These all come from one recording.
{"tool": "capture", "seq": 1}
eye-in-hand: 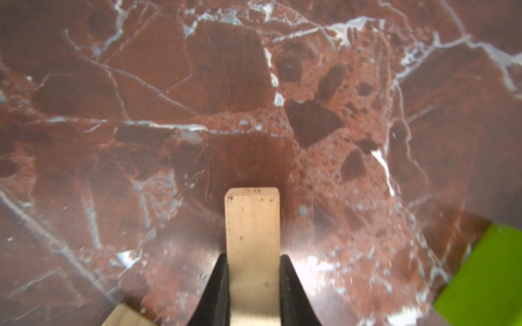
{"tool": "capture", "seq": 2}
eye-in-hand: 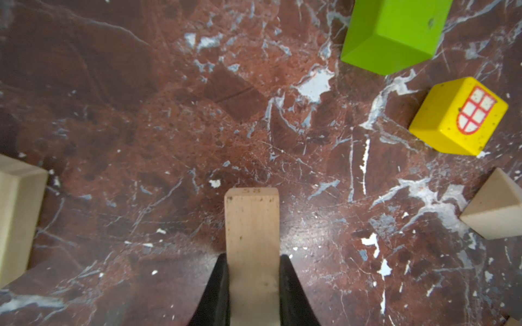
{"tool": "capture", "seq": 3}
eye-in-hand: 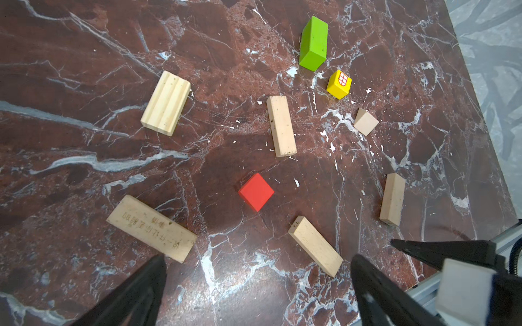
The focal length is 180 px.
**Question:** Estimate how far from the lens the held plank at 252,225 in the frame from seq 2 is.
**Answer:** The camera sees the held plank at 252,225 in the frame from seq 2 at a depth of 8.2 cm.

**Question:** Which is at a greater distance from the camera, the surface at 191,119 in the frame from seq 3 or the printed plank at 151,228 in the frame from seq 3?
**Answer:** Of the surface at 191,119 in the frame from seq 3 and the printed plank at 151,228 in the frame from seq 3, the more distant from the viewpoint is the surface at 191,119 in the frame from seq 3.

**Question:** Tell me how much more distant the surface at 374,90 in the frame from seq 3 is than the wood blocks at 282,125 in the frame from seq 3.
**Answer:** The extra depth of the surface at 374,90 in the frame from seq 3 over the wood blocks at 282,125 in the frame from seq 3 is 10.1 cm.

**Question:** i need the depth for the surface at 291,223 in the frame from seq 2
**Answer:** Measured from the camera, the surface at 291,223 in the frame from seq 2 is 11.5 cm away.

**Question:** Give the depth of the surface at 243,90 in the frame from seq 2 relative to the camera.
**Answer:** Seen from the camera, the surface at 243,90 in the frame from seq 2 lies at a depth of 10.2 cm.

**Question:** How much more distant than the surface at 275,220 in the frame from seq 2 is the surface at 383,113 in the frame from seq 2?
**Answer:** The depth of the surface at 383,113 in the frame from seq 2 exceeds that of the surface at 275,220 in the frame from seq 2 by 2.8 cm.

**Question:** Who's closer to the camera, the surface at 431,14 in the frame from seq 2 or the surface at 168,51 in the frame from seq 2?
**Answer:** Between the surface at 431,14 in the frame from seq 2 and the surface at 168,51 in the frame from seq 2, the lens is nearest to the surface at 431,14 in the frame from seq 2.

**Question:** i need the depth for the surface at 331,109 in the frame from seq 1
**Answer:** The estimated depth of the surface at 331,109 in the frame from seq 1 from the camera is 9.8 cm.

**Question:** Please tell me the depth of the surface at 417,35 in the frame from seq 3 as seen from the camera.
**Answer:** The surface at 417,35 in the frame from seq 3 has a depth from the camera of 43.3 cm.

